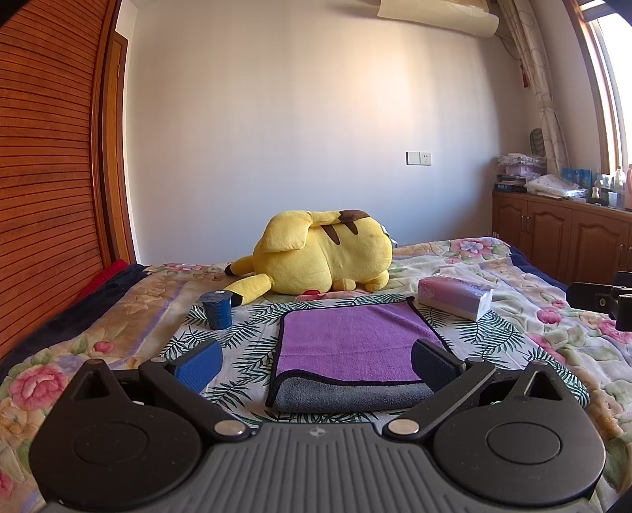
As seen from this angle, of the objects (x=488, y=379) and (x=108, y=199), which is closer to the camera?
(x=488, y=379)

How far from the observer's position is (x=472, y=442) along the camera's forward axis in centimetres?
5.1

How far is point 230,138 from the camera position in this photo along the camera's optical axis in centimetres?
158.3

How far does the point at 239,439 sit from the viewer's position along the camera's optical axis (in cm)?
5.6

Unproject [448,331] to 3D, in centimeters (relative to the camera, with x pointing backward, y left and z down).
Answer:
(-50.3, -24.1, 10.8)

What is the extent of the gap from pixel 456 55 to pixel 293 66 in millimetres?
1130

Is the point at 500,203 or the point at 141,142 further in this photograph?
the point at 500,203

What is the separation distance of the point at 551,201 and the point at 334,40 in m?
1.593

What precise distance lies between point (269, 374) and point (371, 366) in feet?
0.495

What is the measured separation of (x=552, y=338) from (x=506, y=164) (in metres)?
1.593

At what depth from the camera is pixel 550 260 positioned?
124.7cm

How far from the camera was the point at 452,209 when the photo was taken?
177.4cm

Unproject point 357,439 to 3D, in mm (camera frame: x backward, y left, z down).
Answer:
(-56, -8, 36)

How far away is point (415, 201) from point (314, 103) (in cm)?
87.2

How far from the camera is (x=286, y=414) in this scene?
0.335m

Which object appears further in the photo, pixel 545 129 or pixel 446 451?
pixel 545 129

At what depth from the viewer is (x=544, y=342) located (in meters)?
0.446

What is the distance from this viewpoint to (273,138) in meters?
1.603

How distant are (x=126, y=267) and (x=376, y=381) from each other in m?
0.873

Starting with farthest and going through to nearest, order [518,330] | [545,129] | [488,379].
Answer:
[545,129] → [518,330] → [488,379]

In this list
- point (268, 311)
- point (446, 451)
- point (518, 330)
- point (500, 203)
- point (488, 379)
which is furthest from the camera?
point (500, 203)

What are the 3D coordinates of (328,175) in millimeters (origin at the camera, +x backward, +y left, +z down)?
(-1689, -54, -584)

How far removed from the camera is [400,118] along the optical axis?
1.599 metres
